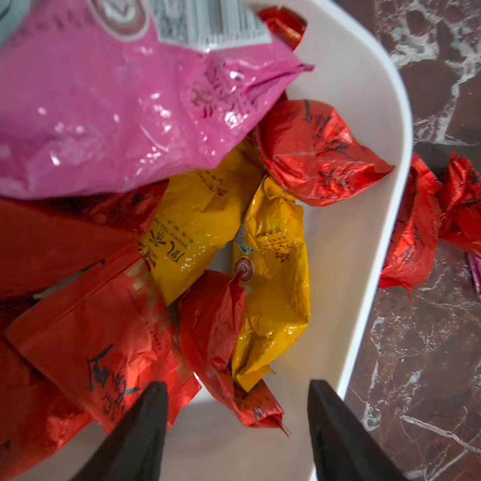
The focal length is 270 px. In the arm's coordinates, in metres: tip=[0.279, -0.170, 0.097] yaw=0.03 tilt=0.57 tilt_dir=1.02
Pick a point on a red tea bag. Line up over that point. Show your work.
Red tea bag: pixel (255, 410)
Spot straight below the gripper: (218, 361)
Gap right in the image ≈ 0.016 m
Gap up in the image ≈ -0.023 m
Image right, in the arm's axes = (cos(yaw), sin(yaw)) = (cos(0.03), sin(0.03)) = (1.000, 0.030)
Image up, in the arm's axes = (-sin(yaw), cos(yaw)) = (-0.030, 1.000)
Move = gap right × image right + gap up × image up = 0.016 × (1.000, 0.030) + (-0.023) × (-0.030, 1.000) = (0.017, -0.023) m
New position = tip + move = (0.279, -0.170) + (0.017, -0.023) = (0.296, -0.193) m
Distance to move = √(0.017² + (-0.023)²) = 0.029 m
Lined up to begin with (within 0.02 m)? 0.029 ≥ 0.02, so no
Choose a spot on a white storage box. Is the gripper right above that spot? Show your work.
White storage box: pixel (367, 199)
Spot straight below the gripper: (218, 361)
Gap right in the image ≈ 0.086 m
Gap up in the image ≈ 0.070 m
Image right, in the arm's axes = (cos(yaw), sin(yaw)) = (cos(0.03), sin(0.03)) = (1.000, 0.030)
Image up, in the arm's axes = (-sin(yaw), cos(yaw)) = (-0.030, 1.000)
Move = gap right × image right + gap up × image up = 0.086 × (1.000, 0.030) + 0.070 × (-0.030, 1.000) = (0.084, 0.073) m
New position = tip + move = (0.279, -0.170) + (0.084, 0.073) = (0.363, -0.097) m
Distance to move = √(0.084² + 0.073²) = 0.111 m
Lined up (within 0.02 m)? 0.111 ≥ 0.02, so no
